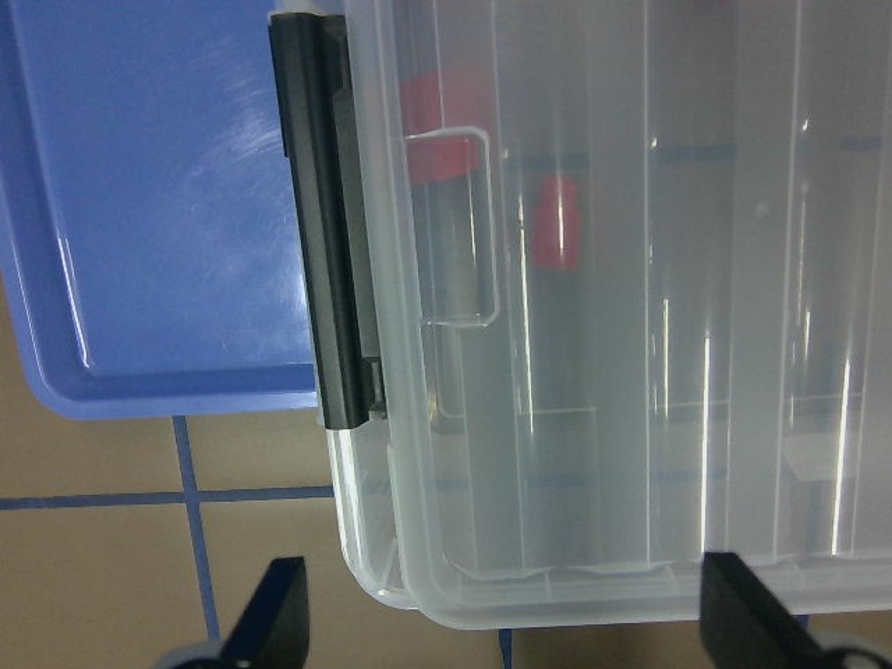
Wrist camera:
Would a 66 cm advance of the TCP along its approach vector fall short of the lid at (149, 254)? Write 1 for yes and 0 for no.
0
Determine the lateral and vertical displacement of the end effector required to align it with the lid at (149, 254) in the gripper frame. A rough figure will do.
Left: 23 cm and up: 8 cm.
